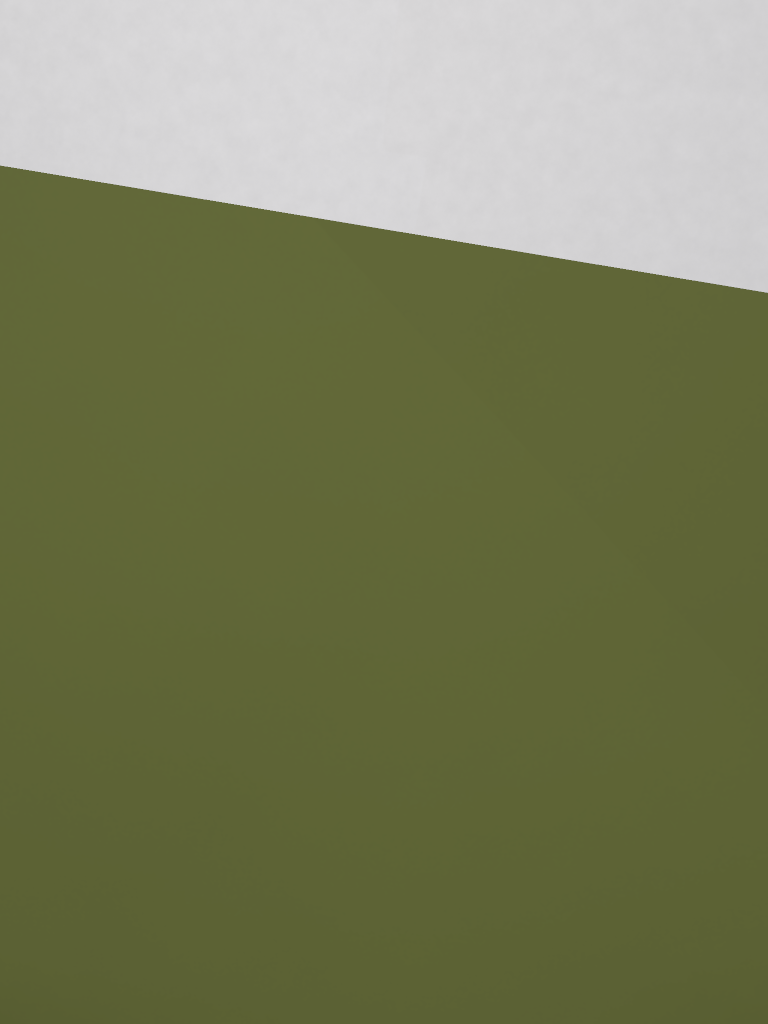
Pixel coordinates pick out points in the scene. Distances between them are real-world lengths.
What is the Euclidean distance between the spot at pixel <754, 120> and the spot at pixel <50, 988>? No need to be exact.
Approx. 327 cm
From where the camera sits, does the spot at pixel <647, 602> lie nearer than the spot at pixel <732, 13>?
Yep
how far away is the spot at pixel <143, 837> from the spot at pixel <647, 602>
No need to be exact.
Approx. 9 cm
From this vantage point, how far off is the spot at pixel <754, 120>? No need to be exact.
Approx. 298 cm
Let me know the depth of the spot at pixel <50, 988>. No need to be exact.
Approx. 17 cm
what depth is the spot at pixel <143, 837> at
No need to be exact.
Approx. 17 cm
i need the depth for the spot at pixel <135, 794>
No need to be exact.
Approx. 16 cm
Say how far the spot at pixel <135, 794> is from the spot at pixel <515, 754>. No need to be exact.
Approx. 6 cm
